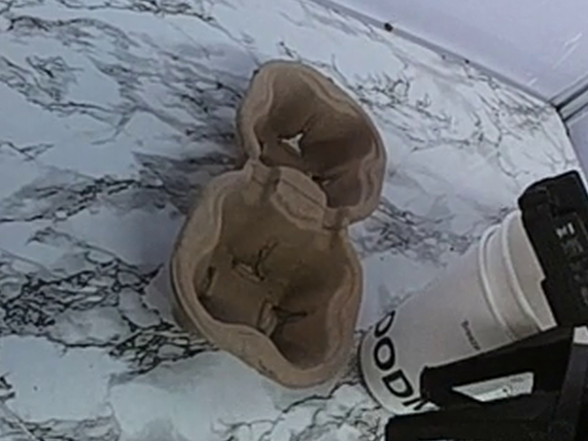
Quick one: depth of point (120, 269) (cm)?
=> 32.2 cm.
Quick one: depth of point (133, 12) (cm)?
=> 41.9 cm.
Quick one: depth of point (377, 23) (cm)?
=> 62.8 cm.
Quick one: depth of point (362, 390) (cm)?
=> 37.9 cm.
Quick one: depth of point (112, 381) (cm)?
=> 29.1 cm.
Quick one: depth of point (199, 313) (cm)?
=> 28.1 cm.
